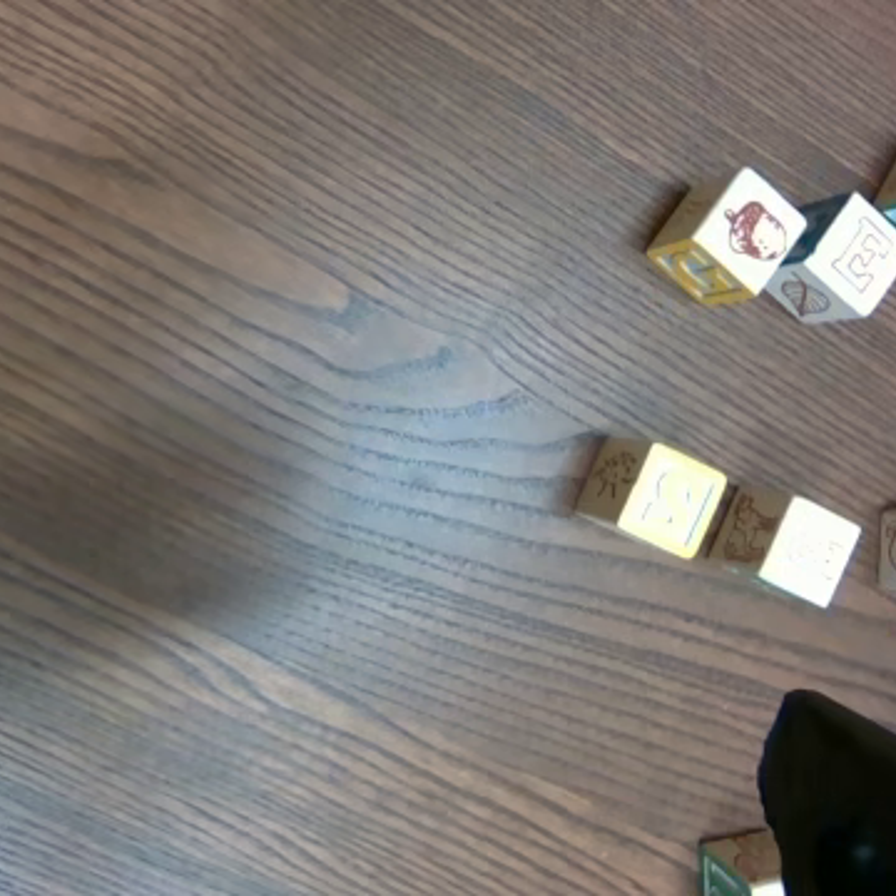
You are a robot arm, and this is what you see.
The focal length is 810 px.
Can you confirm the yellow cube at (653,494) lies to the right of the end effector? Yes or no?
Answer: Yes
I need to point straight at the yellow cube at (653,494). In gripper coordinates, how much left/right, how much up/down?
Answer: 104 millimeters right, then 55 millimeters down
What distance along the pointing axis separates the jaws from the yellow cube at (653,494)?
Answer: 158 millimeters
